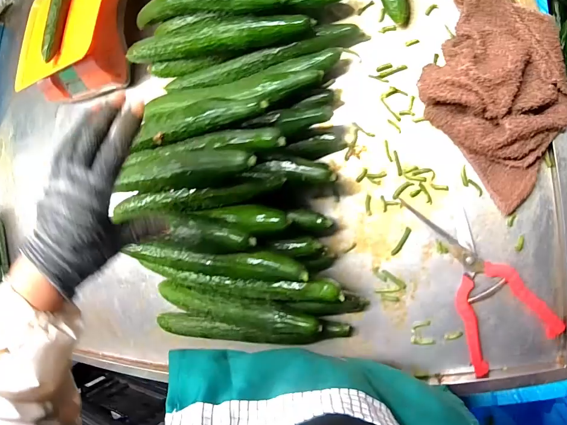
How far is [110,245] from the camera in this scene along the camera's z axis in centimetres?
26.2

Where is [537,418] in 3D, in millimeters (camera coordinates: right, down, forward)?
(413, 361, 449)

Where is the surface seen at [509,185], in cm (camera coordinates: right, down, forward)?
(21.8, -2.7, 31.4)

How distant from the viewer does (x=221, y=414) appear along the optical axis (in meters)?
0.197

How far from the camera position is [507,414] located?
1.462 feet

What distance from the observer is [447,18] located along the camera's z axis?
33.8 centimetres

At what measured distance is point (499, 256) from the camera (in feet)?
1.089

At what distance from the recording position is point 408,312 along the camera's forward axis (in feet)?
1.244

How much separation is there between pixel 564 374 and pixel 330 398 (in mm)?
296

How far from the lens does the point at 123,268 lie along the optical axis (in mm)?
581

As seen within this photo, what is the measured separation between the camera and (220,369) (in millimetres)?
243

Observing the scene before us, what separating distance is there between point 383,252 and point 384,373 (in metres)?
0.150

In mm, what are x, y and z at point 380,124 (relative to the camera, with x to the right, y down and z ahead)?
(103, -95, 382)

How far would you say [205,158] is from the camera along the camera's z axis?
31.9 cm
